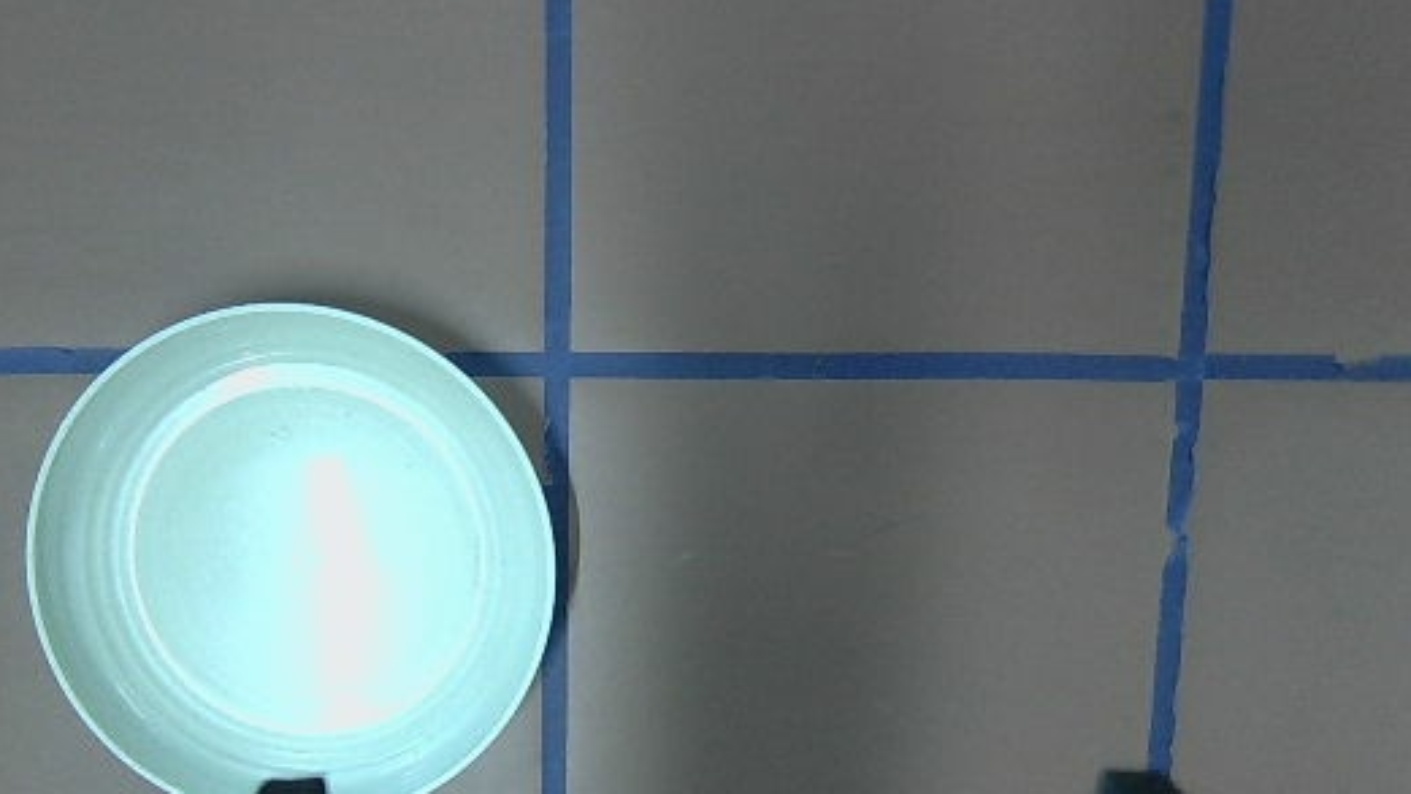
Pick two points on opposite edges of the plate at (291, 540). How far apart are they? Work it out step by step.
Physical size ~ 19.8 cm
Edge pixels: (27, 548), (554, 573)
Size in the image = sqrt((554 - 27)**2 + (573 - 548)**2) = 528 px
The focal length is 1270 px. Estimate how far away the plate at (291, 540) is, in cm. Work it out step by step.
Distance from the camera = focal length * physical size / size in the image = 1270 * 19.8 / 528 = 47.6 cm
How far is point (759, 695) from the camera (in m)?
0.499
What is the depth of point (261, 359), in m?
0.474
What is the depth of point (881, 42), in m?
0.461
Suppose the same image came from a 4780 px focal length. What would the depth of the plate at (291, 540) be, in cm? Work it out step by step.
Distance from the camera = focal length * physical size / size in the image = 4780 * 19.8 / 528 = 179.2 cm
